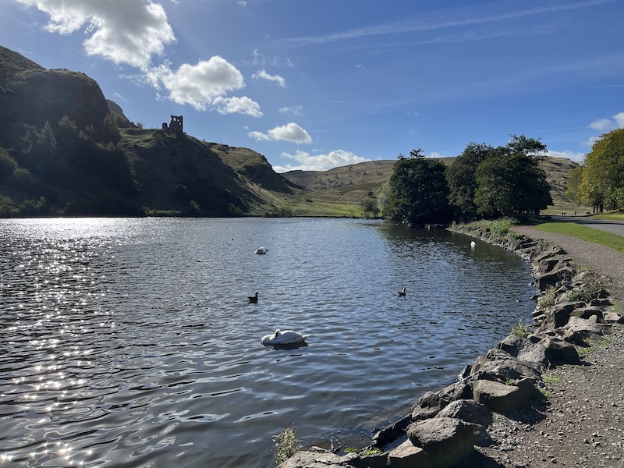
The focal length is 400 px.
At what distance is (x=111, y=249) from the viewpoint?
57781 millimetres

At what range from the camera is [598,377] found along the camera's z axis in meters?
11.5

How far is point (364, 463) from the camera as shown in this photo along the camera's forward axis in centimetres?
821

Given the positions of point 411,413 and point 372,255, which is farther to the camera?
point 372,255

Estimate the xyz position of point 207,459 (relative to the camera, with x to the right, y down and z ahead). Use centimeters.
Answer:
(-257, 556, 991)

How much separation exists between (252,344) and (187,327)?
442cm

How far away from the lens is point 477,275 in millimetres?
37750

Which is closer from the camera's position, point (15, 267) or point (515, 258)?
point (15, 267)

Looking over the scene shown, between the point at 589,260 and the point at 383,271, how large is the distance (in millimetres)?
17259

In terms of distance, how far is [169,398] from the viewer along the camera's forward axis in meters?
13.2

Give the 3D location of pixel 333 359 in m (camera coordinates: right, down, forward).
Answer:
(0.90, 5.30, 16.86)

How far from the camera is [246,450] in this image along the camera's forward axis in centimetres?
1030

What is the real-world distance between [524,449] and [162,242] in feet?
228

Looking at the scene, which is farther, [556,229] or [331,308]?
[556,229]

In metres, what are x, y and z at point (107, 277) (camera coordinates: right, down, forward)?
(-18.32, 3.87, 35.88)

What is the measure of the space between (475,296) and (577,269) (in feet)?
25.0

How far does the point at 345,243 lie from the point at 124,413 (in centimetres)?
6132

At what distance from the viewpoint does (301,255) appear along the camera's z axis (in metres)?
54.7

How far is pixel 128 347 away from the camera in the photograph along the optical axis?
707 inches

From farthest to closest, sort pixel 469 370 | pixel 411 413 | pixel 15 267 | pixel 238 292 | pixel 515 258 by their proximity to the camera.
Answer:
pixel 515 258, pixel 15 267, pixel 238 292, pixel 469 370, pixel 411 413

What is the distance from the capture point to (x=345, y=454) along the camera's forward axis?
998 centimetres

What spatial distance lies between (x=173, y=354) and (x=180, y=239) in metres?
64.0

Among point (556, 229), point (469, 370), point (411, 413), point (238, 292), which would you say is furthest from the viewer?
point (556, 229)
